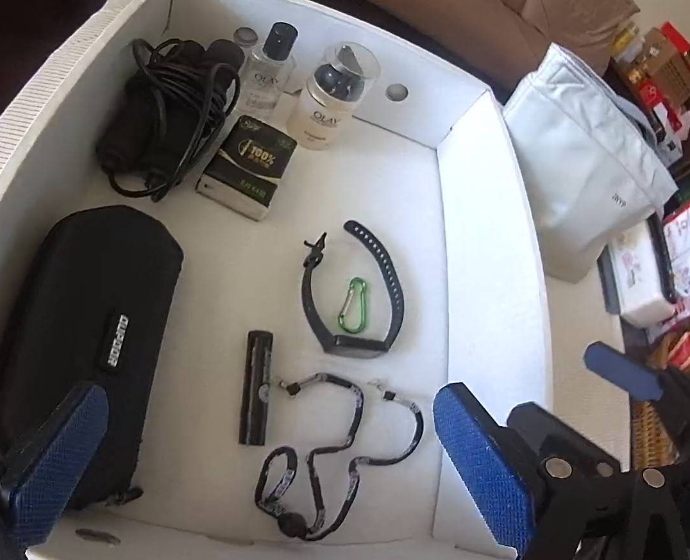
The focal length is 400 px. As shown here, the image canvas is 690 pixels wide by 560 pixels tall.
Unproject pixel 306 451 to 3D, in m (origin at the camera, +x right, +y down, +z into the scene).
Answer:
(-0.021, 0.111, 0.239)

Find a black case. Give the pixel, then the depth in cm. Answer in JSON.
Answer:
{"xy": [82, 329], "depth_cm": 15.0}

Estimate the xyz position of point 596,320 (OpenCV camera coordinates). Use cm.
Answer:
(38.4, 6.2, 50.7)

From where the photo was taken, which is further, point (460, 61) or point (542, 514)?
point (460, 61)

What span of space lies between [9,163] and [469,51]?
3.563ft

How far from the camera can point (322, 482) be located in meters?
0.24

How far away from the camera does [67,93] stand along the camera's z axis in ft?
0.48

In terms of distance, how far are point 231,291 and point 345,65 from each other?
182 mm

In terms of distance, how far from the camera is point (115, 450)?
152mm

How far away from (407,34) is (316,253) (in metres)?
0.89

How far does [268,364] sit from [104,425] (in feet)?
0.47

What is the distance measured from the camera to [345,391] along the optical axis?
0.27 m

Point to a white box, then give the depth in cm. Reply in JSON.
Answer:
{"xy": [479, 226], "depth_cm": 31.8}

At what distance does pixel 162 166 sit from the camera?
232mm

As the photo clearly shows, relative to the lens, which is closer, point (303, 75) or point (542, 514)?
point (542, 514)

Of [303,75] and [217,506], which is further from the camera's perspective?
[303,75]

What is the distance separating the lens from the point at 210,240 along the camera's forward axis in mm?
261

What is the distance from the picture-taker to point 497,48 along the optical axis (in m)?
0.91

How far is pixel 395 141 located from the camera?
390mm
